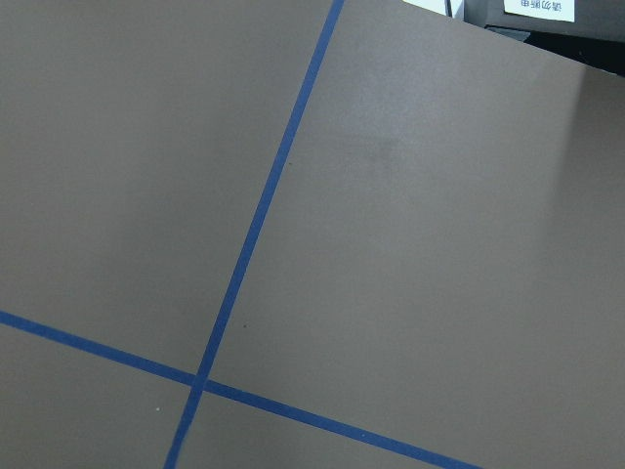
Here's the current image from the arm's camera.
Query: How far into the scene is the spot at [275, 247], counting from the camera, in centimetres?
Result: 40.7 centimetres
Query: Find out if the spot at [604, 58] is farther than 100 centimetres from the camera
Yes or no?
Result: no
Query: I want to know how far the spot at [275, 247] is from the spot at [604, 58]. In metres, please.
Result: 0.438 metres
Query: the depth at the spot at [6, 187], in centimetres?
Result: 39.9 centimetres
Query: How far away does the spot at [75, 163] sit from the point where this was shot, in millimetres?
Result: 405 millimetres
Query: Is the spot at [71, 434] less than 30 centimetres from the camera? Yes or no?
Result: no
